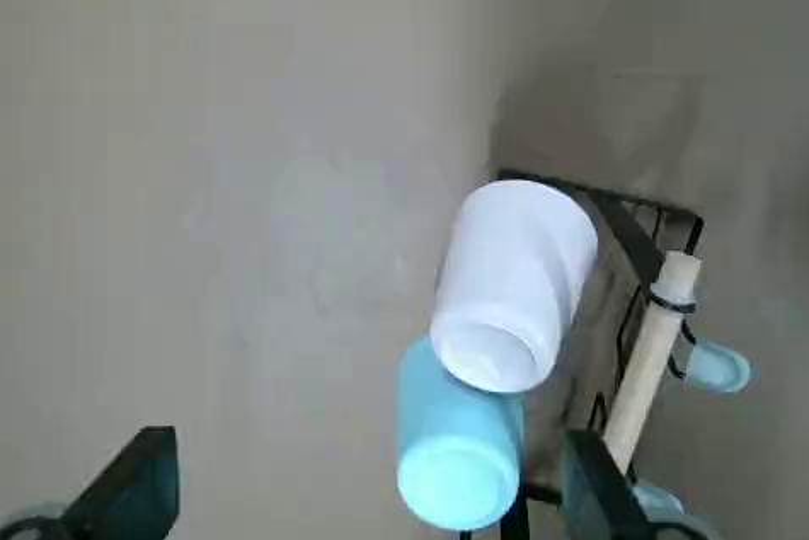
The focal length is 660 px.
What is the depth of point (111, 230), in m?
0.463
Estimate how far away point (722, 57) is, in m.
0.401
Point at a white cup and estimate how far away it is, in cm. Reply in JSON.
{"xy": [522, 247], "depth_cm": 30.6}
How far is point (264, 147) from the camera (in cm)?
43.9
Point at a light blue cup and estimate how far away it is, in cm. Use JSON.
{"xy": [462, 435], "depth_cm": 29.7}
